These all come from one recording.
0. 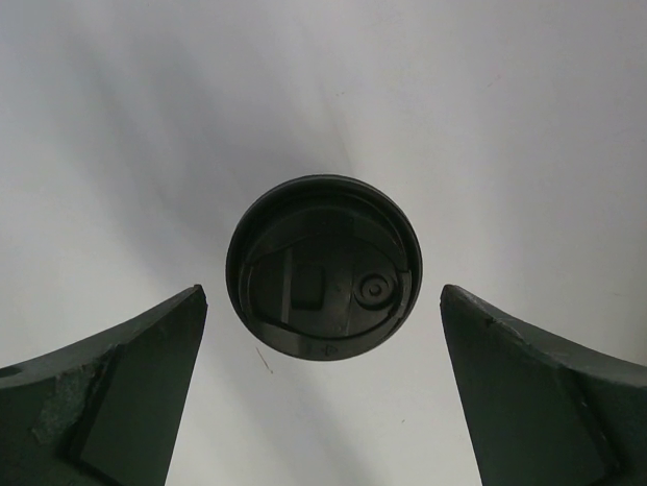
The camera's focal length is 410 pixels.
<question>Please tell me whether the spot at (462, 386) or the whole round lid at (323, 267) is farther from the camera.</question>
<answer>the whole round lid at (323, 267)</answer>
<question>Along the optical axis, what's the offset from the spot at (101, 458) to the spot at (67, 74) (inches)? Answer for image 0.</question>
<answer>about 6 inches</answer>
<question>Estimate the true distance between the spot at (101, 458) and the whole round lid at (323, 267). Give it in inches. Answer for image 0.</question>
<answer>about 4 inches</answer>
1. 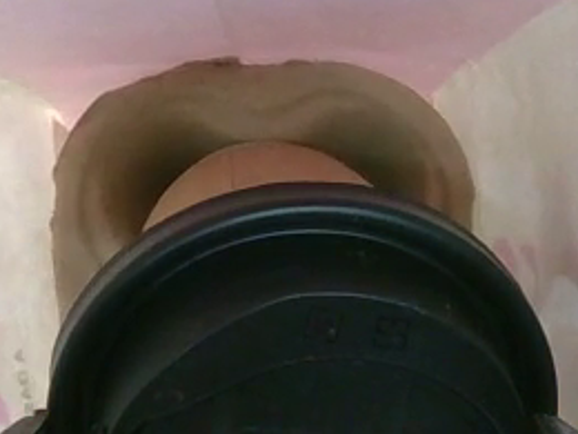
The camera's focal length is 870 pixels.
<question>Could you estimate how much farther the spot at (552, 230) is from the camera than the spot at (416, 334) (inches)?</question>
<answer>about 4 inches</answer>
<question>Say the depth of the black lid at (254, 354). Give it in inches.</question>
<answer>about 5 inches</answer>
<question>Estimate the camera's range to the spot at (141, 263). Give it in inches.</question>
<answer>about 5 inches</answer>
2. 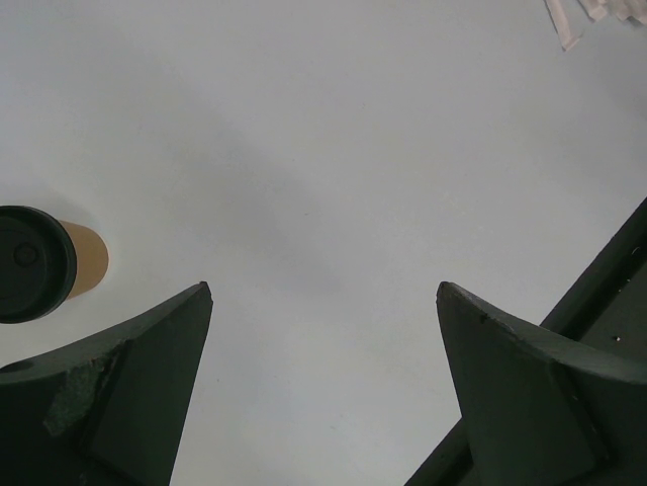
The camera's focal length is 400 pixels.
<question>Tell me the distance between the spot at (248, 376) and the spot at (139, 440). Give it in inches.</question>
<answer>about 12 inches</answer>
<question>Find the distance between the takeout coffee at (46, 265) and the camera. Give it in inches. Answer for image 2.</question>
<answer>about 11 inches</answer>
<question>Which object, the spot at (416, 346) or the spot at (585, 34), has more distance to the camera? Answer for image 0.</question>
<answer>the spot at (416, 346)</answer>
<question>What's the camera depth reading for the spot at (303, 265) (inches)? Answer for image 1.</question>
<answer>about 5 inches</answer>
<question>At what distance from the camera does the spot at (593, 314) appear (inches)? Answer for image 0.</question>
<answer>about 12 inches</answer>
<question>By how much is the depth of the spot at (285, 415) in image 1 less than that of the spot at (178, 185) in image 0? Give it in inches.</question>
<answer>5 inches</answer>
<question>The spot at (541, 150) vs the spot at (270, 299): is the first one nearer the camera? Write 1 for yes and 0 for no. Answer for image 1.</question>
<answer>0</answer>
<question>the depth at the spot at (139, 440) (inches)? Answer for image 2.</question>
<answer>about 4 inches</answer>
